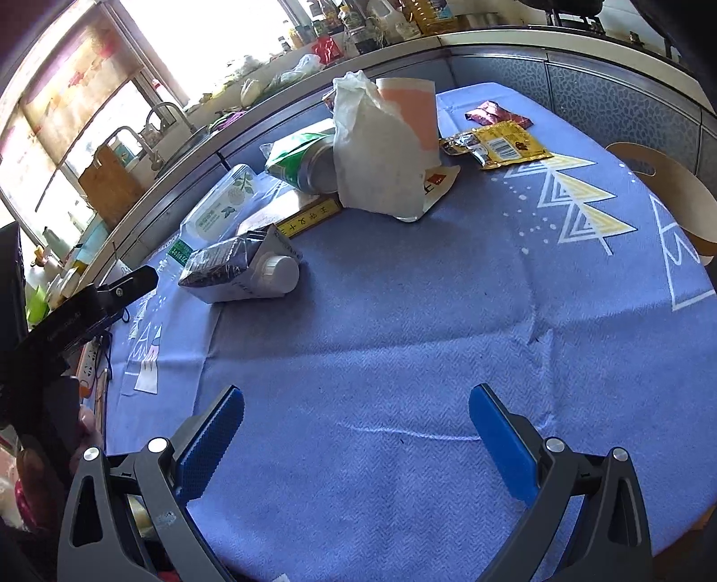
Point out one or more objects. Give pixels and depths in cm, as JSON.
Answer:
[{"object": "crumpled white plastic bag", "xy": [381, 157], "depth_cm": 17.5}]

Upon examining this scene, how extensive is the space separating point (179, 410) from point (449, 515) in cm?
24.3

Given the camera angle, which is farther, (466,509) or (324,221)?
(324,221)

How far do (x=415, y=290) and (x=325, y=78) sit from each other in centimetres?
72.4

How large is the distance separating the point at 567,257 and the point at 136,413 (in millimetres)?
462

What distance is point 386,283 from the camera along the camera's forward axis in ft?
0.600

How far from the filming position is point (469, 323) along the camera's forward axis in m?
0.143

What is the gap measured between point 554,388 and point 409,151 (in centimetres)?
17.7

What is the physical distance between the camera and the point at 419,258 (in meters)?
0.182

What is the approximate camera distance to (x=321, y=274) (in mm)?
216

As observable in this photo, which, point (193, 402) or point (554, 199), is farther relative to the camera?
point (193, 402)

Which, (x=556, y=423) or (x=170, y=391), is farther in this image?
(x=170, y=391)

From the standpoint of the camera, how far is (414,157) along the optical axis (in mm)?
175

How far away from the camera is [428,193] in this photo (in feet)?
0.693

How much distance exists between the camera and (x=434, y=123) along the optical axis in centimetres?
19.1

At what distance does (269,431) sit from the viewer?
16.2 centimetres

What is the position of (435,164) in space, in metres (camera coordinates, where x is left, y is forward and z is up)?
(-0.073, 0.216, 0.130)

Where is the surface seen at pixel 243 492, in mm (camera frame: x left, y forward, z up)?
(74, 143, -124)
